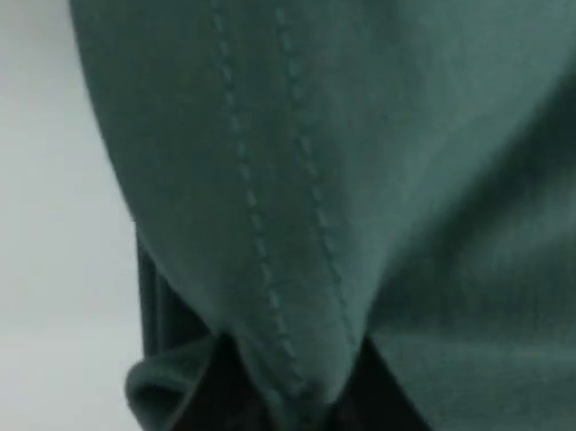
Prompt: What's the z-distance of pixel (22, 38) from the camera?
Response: 15.6cm

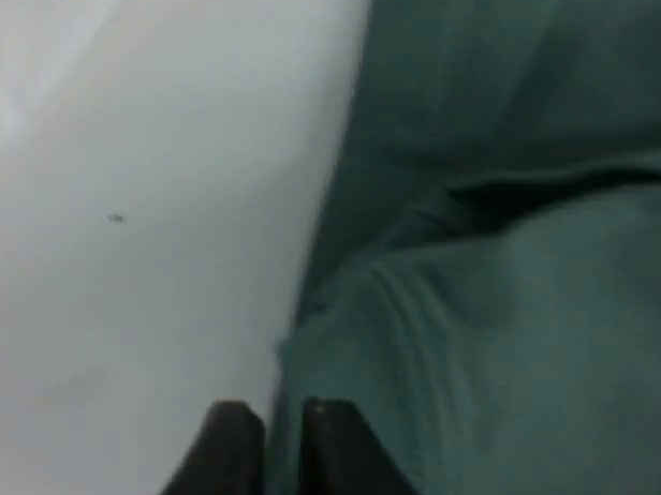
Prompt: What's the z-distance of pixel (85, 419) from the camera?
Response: 26.2cm

